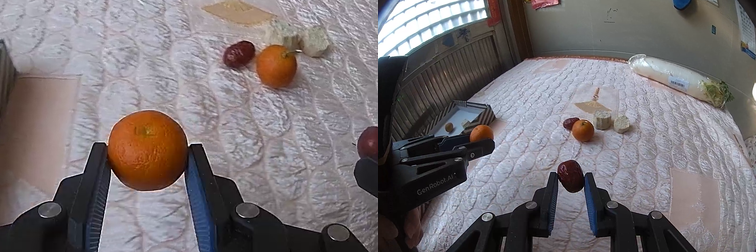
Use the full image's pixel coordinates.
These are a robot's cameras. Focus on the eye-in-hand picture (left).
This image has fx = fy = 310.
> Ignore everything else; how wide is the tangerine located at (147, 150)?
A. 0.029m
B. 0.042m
A.
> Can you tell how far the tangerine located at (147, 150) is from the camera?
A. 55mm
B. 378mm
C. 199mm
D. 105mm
D.
